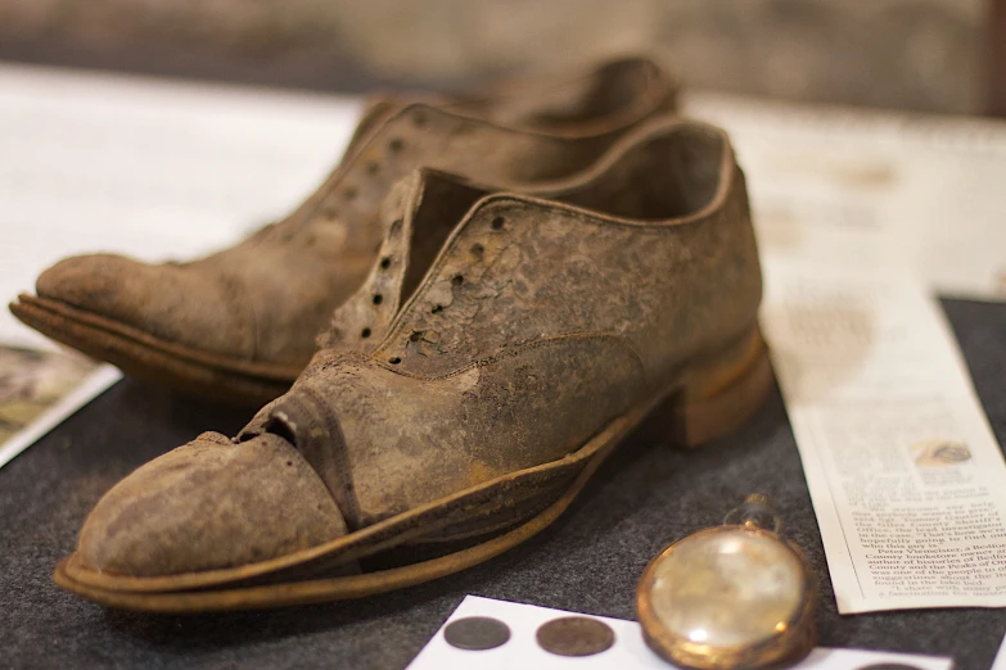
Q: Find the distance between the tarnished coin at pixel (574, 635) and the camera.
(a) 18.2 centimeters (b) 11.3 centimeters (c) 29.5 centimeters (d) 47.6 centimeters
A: (d) 47.6 centimeters
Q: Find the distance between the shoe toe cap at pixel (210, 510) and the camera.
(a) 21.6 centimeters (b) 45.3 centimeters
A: (b) 45.3 centimeters
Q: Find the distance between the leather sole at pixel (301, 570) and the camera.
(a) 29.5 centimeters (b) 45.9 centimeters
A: (b) 45.9 centimeters
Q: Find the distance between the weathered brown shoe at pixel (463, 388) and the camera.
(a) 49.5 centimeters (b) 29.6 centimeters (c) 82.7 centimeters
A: (a) 49.5 centimeters
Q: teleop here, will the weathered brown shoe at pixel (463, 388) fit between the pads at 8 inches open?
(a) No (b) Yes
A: (b) Yes
